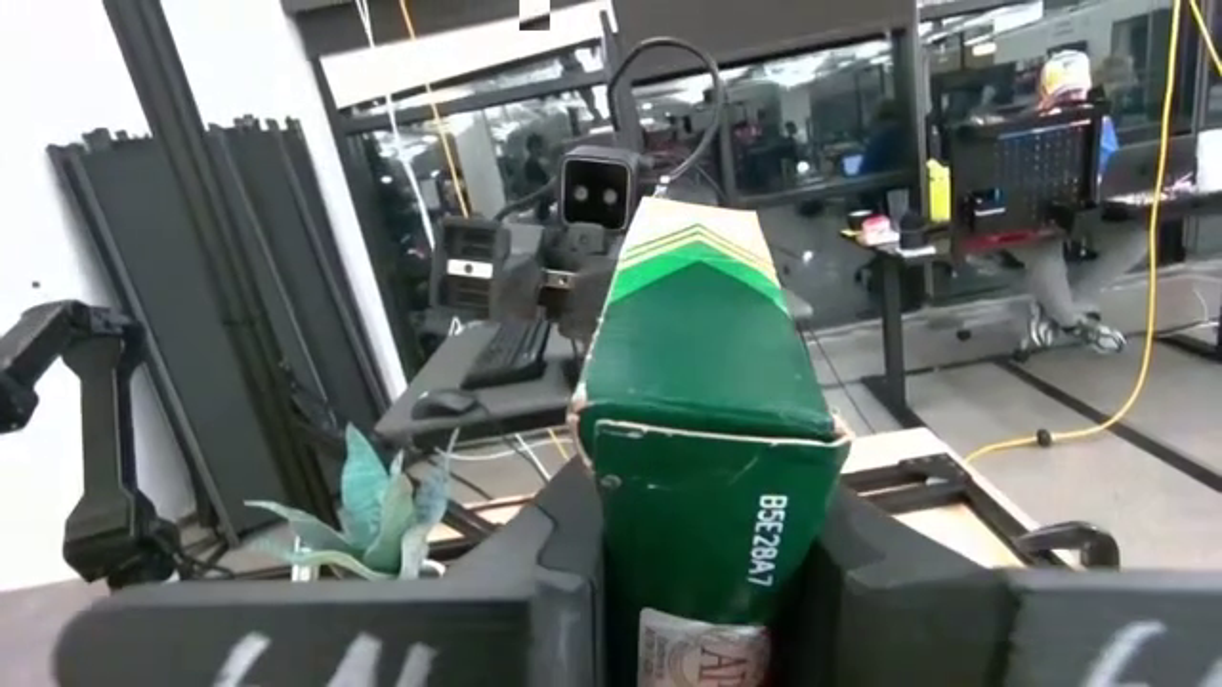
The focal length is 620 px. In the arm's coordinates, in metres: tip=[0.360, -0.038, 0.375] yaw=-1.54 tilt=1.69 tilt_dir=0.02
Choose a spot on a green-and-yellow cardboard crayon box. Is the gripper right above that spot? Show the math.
Green-and-yellow cardboard crayon box: pixel (707, 420)
Going straight down, the gripper lands at: (683, 449)
Gap right in the picture ≈ 0.002 m
Gap up in the picture ≈ -0.041 m (measured parallel to the ground, though from here the point appears above the landing spot)
Picture right, in the arm's axes = (cos(yaw), sin(yaw)) = (cos(-1.54), sin(-1.54)) = (0.031, -1.000)
Picture up, in the arm's axes = (-sin(yaw), cos(yaw)) = (1.000, 0.031)
Move = gap right × picture right + gap up × picture up = 0.002 × (0.031, -1.000) + (-0.041) × (1.000, 0.031) = (-0.041, -0.003) m
Target = tip + move = (0.360, -0.038) + (-0.041, -0.003) = (0.319, -0.041) m
Distance to move = √((-0.041)² + (-0.003)²) = 0.041 m
Lined up (within 0.02 m)? 0.041 ≥ 0.02, so no
